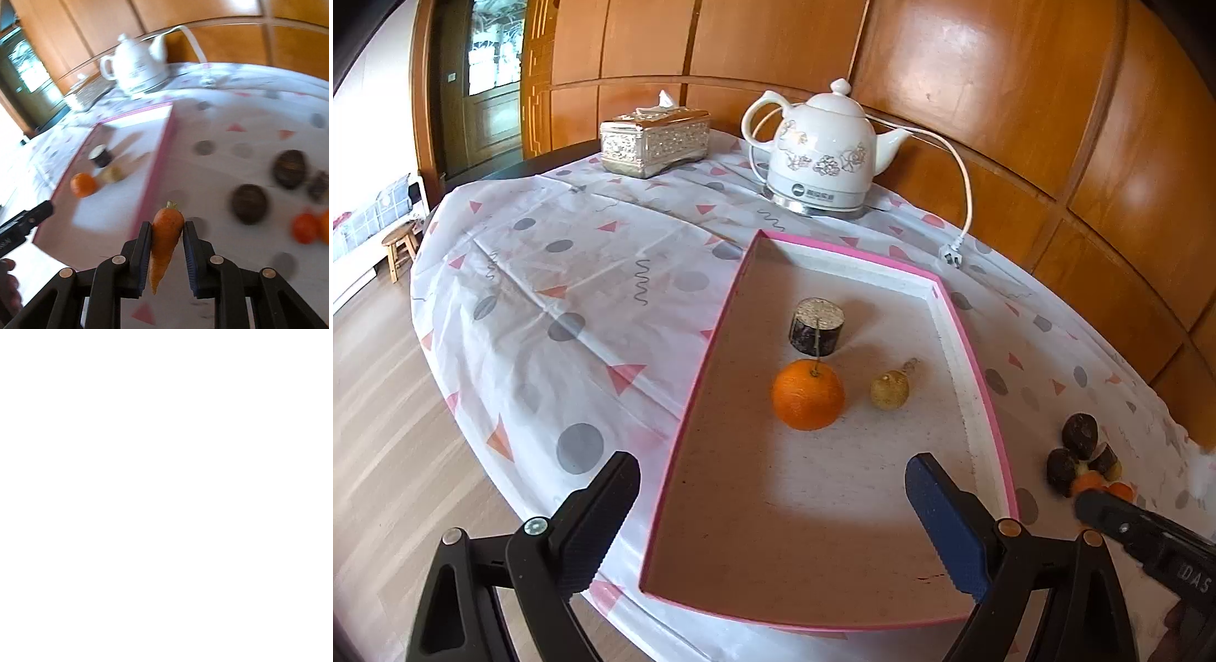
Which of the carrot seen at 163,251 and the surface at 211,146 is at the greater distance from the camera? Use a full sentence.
In this photo, of the carrot seen at 163,251 and the surface at 211,146, the more distant one is the surface at 211,146.
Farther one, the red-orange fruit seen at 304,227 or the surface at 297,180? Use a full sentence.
Looking at the red-orange fruit seen at 304,227 and the surface at 297,180, the one further back is the surface at 297,180.
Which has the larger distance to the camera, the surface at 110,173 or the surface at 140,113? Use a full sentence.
Seen from the camera, of the surface at 110,173 and the surface at 140,113 the further one is the surface at 140,113.
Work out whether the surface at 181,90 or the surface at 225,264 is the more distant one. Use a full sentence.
Ranking the surface at 181,90 and the surface at 225,264 by depth, the farther comes out as the surface at 181,90.
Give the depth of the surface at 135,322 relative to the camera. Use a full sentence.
The z-distance from the camera to the surface at 135,322 is 11.8 cm.
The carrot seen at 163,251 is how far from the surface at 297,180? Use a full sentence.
A string stretched from the surface at 297,180 to the carrot seen at 163,251 would measure 15.7 cm.
